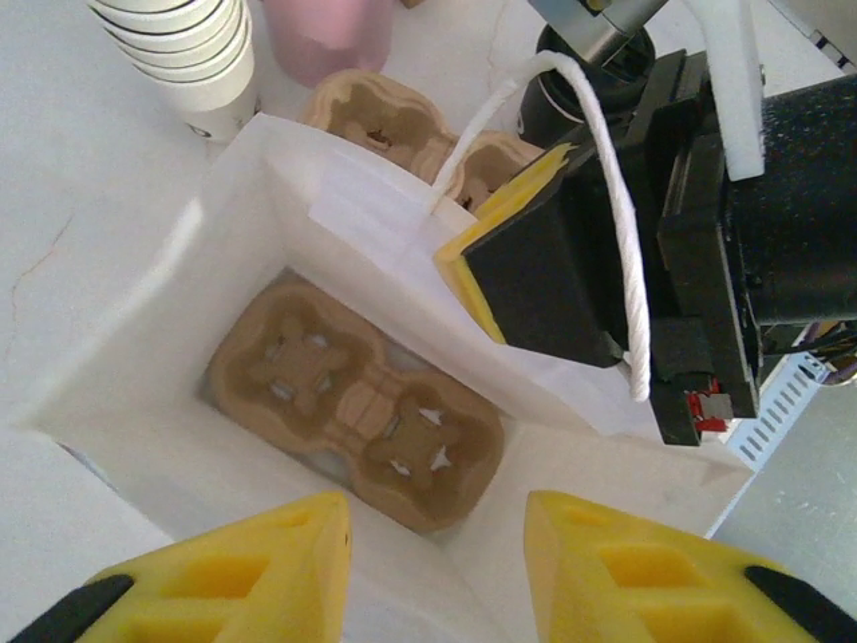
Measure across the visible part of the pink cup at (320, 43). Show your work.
True span ~ 9.5 cm
Endpoints: (272, 43), (388, 43)
Span in the image = 388 - 272 = 116 px
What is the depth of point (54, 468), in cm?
39.2
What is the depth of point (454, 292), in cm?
17.4
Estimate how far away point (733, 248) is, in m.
0.110
